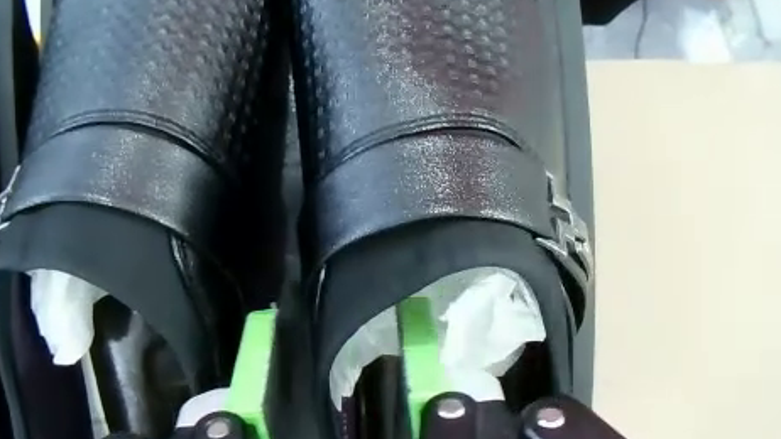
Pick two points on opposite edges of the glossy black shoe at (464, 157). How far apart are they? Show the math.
Actual size ~ 6.4 cm
Edges: (305, 172), (561, 149)
Size in pixels = sqrt((561 - 305)**2 + (172 - 149)**2) = 257 px
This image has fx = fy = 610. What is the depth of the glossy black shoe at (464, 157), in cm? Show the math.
Depth = focal length * actual size / size in pixels = 610 * 6.4 / 257 = 15.2 cm
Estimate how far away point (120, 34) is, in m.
0.165
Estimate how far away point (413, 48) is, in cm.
14.2
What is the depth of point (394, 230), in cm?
12.4
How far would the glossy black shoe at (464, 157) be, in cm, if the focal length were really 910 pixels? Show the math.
Depth = focal length * actual size / size in pixels = 910 * 6.4 / 257 = 22.7 cm
